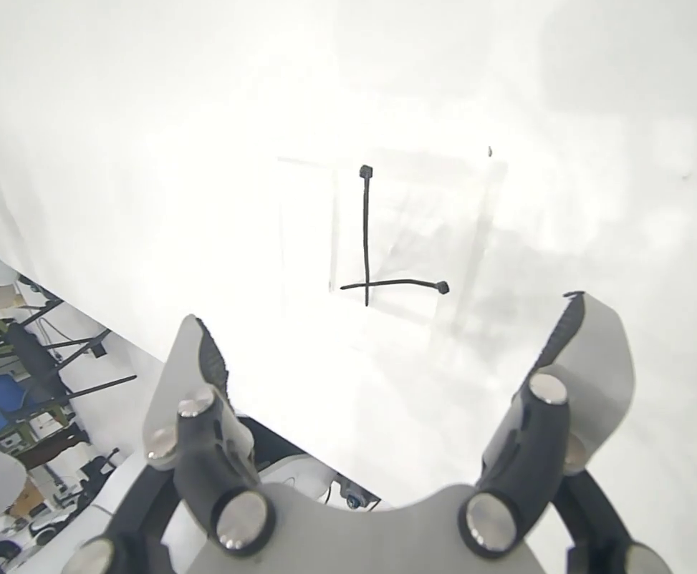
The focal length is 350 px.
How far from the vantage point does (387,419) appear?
0.238m

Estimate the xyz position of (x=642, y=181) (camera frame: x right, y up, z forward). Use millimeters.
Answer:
(115, 41, 117)

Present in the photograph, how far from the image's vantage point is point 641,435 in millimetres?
142

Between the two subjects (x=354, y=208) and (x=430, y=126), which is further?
(x=354, y=208)

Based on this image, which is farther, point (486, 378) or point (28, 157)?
point (28, 157)

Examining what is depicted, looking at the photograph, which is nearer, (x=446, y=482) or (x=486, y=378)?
(x=486, y=378)

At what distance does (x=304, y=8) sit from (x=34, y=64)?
31.1 centimetres

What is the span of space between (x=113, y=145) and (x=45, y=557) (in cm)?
53.3

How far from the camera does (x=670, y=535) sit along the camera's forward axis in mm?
148

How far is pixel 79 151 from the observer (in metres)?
0.344

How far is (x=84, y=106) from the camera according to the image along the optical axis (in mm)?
310

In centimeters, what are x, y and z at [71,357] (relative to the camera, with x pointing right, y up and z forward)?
(-167.9, -44.2, 212.2)

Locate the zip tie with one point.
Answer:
[367, 240]

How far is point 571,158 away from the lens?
12.7 centimetres

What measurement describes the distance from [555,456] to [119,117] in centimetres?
36.6

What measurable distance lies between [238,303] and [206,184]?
9.9 centimetres

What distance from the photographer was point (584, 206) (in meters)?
0.130

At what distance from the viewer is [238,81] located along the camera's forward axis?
0.210 metres
